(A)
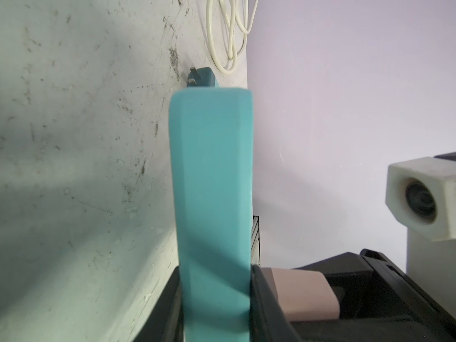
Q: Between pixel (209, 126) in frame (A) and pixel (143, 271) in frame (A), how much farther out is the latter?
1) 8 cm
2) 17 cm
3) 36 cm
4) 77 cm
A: 1
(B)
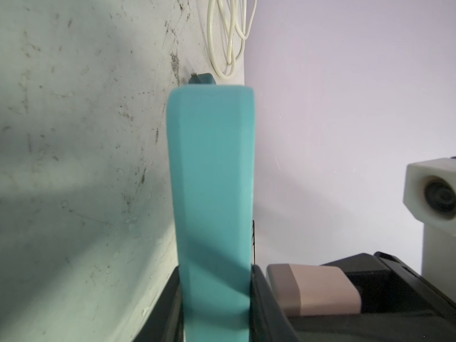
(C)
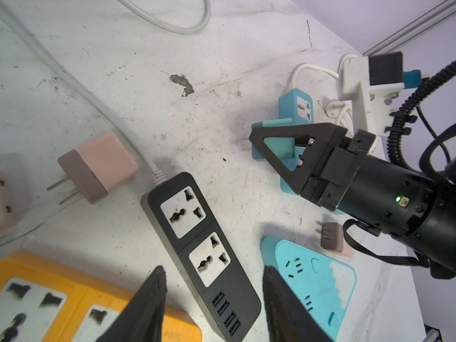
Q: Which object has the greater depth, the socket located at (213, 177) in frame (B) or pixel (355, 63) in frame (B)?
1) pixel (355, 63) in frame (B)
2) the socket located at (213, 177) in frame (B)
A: 1
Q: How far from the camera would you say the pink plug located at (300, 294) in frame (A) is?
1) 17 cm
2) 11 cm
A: 2
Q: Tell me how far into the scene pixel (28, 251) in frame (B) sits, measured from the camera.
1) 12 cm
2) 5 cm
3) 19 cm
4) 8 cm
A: 4
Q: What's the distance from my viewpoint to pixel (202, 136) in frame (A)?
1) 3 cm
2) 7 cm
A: 2
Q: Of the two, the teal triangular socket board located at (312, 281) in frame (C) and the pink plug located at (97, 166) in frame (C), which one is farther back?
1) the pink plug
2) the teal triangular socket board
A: 2
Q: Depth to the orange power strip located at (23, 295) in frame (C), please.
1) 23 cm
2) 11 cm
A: 2
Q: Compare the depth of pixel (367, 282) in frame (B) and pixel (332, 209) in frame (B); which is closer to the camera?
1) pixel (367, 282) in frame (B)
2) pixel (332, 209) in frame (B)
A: 1
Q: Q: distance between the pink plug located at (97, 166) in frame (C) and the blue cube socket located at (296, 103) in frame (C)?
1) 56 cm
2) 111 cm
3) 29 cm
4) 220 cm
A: 3
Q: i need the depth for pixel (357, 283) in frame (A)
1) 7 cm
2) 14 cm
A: 2
